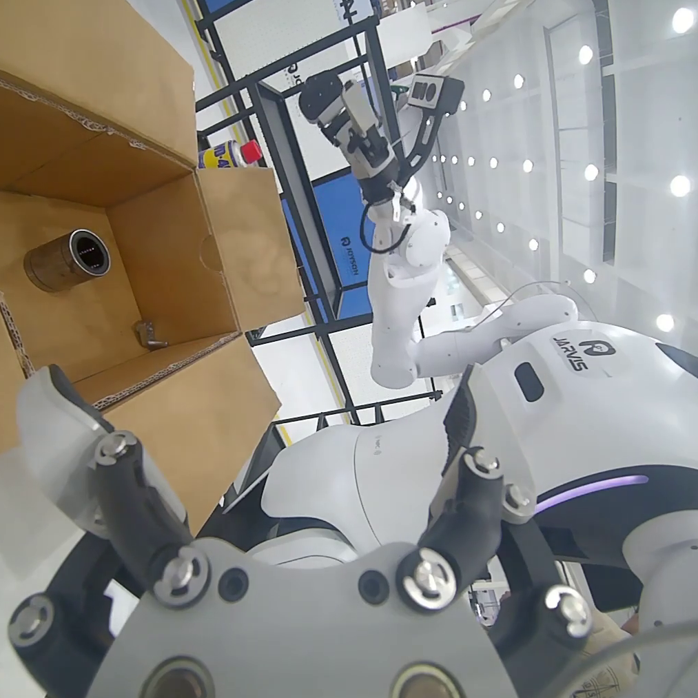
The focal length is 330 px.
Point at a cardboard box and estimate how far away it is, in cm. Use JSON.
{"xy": [65, 105], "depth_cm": 24.1}
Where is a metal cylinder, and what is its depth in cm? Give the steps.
Location: (77, 257)
Endpoints: (28, 277), (105, 246)
Apparent span = sqrt((105 - 28)^2 + (277 - 246)^2) = 83 px
True span: about 8.6 cm
Depth = focal length * true span / apparent span = 330 * 8.6 / 83 = 34.2 cm
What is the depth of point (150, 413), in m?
0.260
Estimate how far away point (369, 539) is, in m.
0.469
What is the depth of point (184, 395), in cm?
30.5
